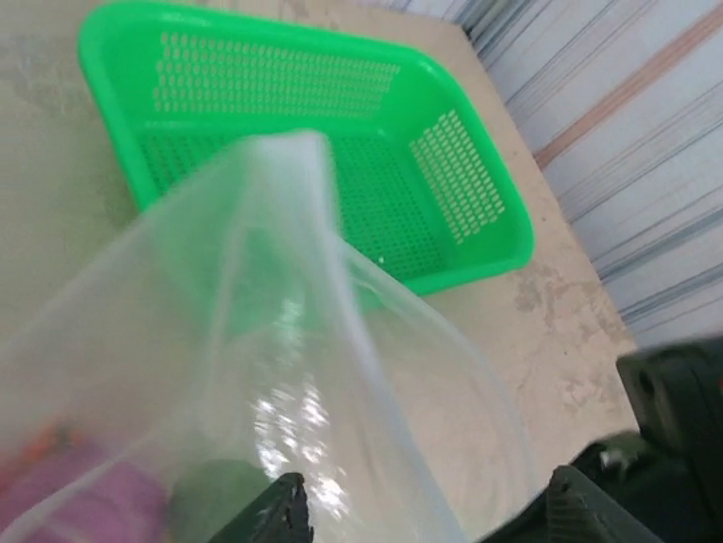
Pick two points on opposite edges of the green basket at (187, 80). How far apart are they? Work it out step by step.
Real size ≈ 39.7 cm
Opposite edges: (82, 67), (523, 204)
Size in the image = √((523 − 82)² + (204 − 67)²) = 462 px
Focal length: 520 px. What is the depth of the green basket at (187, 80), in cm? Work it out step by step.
Depth = focal length × real size / size in the image = 520 × 39.7 / 462 = 44.7 cm
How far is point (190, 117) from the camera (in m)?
0.449
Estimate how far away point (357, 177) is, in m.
0.556
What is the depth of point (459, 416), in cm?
51.5
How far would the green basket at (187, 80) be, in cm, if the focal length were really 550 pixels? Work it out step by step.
Depth = focal length × real size / size in the image = 550 × 39.7 / 462 = 47.3 cm
